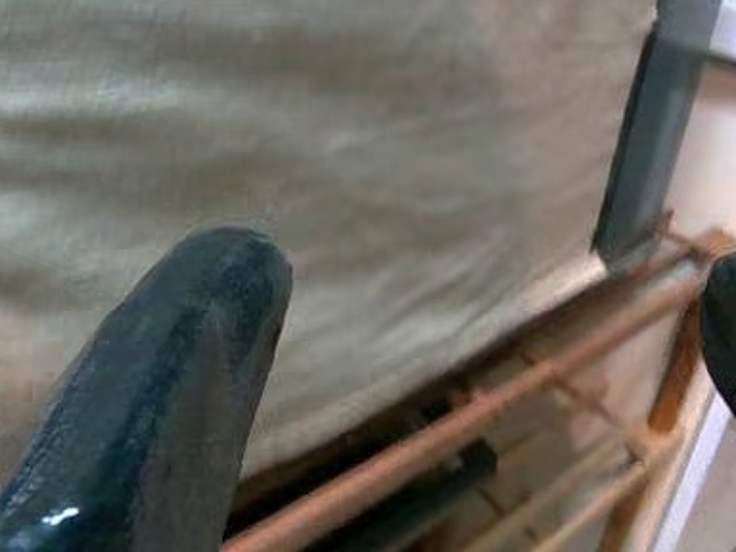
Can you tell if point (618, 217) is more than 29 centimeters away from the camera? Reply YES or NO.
YES
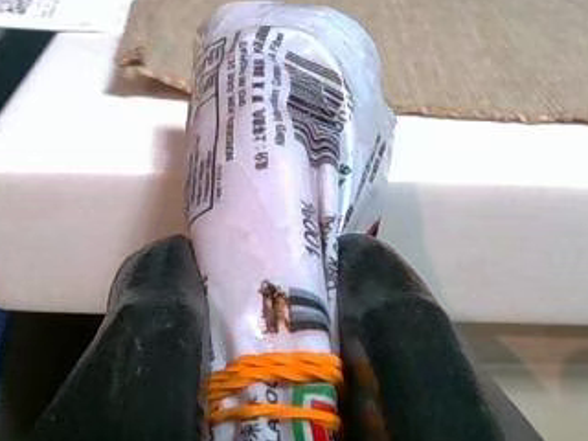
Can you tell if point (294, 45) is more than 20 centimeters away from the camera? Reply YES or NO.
NO
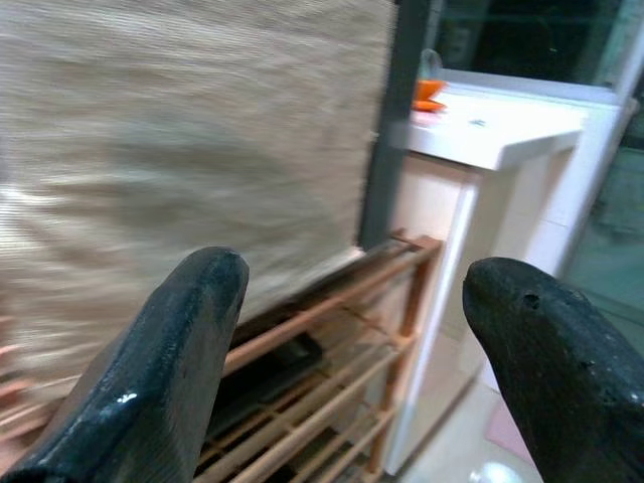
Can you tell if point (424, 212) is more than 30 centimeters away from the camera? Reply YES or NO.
YES
